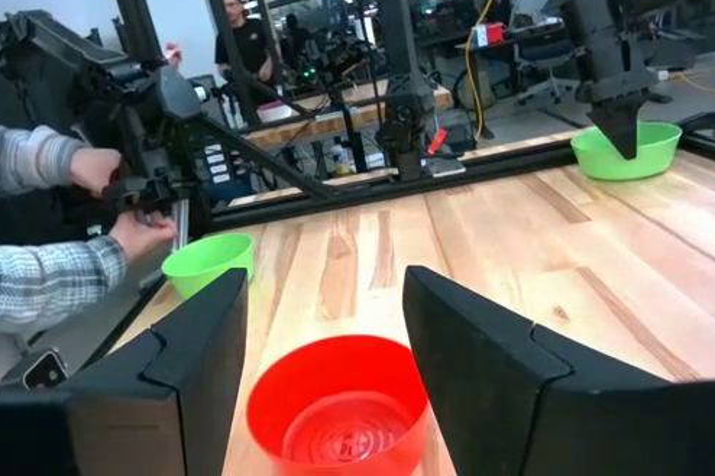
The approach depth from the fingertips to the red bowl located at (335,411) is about 178 millimeters.
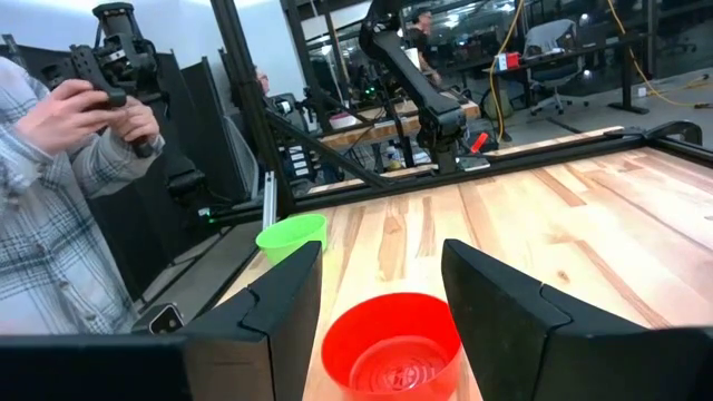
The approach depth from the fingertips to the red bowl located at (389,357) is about 172 millimeters.
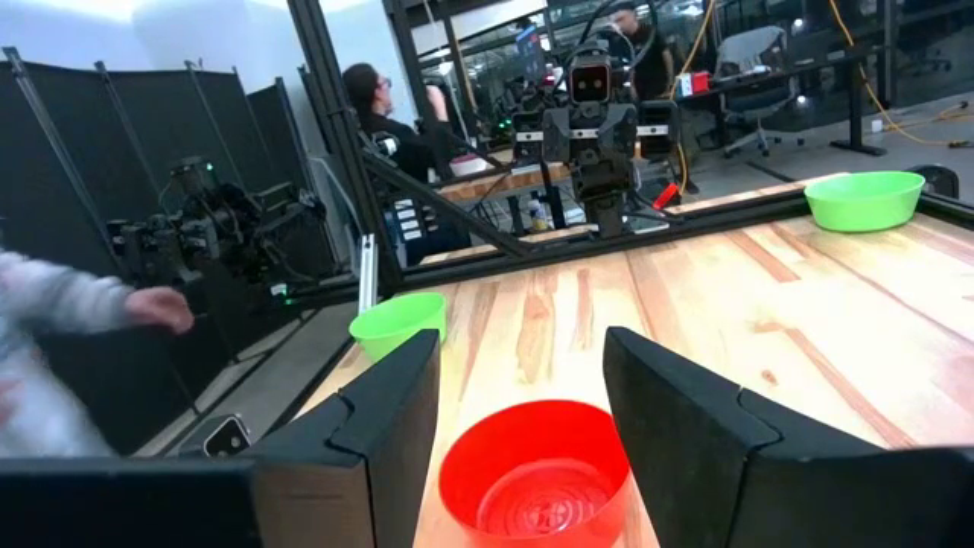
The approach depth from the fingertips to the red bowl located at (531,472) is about 185 millimeters.
